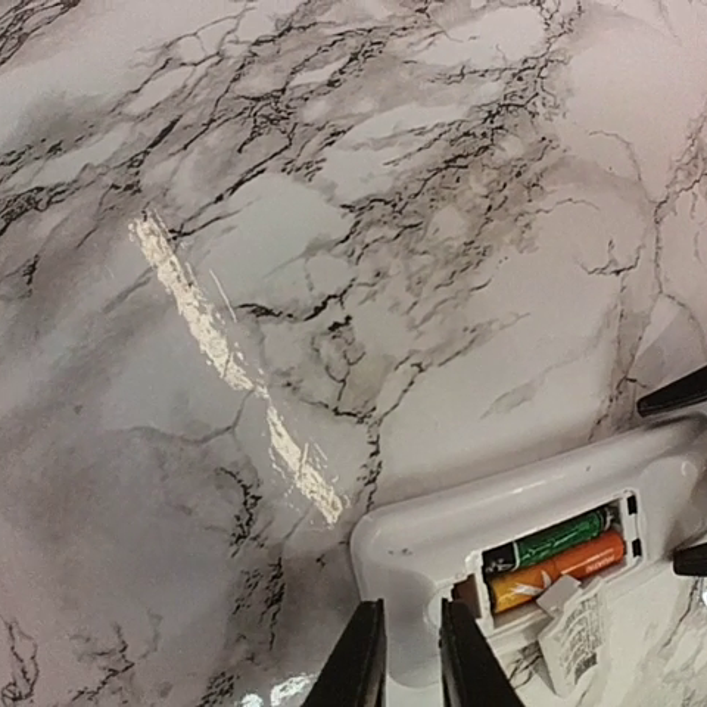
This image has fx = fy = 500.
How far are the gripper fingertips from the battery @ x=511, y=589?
3.2 cm

